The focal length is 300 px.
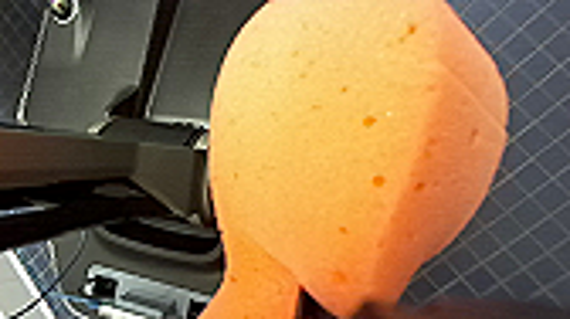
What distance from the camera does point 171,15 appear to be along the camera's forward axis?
1.697 feet

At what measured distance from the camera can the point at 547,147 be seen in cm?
59.8

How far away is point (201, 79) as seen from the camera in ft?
1.658

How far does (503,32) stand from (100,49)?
78.7cm

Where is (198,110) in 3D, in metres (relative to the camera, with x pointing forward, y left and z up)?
(0.504, 0.133, 0.088)

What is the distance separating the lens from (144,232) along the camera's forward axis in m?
0.447

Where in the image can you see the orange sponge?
[357,154]

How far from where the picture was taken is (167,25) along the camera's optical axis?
0.513 meters

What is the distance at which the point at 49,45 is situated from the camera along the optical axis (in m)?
0.534

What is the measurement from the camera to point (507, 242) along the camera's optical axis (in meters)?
0.617

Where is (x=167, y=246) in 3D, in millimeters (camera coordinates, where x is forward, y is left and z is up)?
(413, 152, -117)

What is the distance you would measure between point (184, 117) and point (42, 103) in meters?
0.267

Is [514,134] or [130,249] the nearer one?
[130,249]

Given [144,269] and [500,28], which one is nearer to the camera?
[144,269]

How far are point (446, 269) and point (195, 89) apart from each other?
25.06 inches

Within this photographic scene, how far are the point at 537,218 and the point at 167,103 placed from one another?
76.5 cm

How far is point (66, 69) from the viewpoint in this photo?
0.524m
